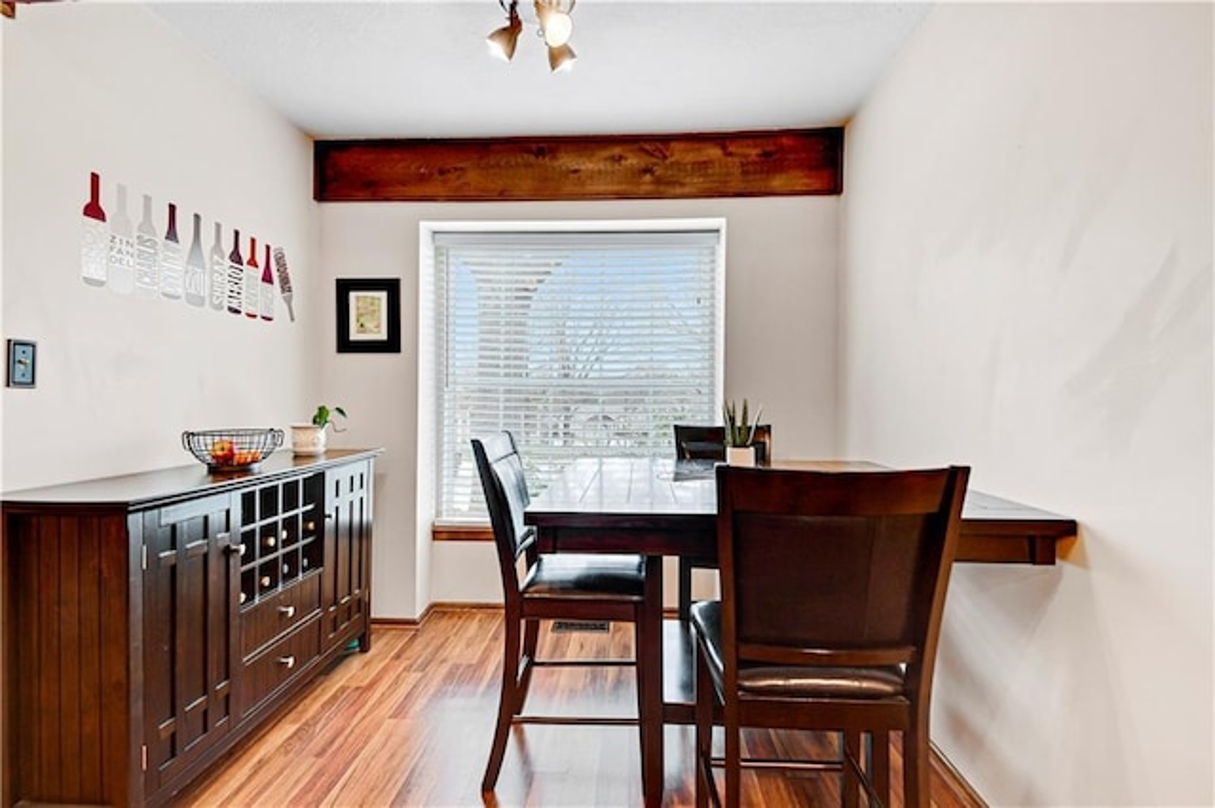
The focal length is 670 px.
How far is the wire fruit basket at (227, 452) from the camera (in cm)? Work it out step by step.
Edge pixels: (182, 445), (284, 441)
Actual size ≈ 35.7 cm
Apparent size = √((284 − 182)² + (445 − 441)²) = 102 px
Distance from the camera = focal length × actual size ÷ apparent size = 670 × 35.7 ÷ 102 = 234.5 cm
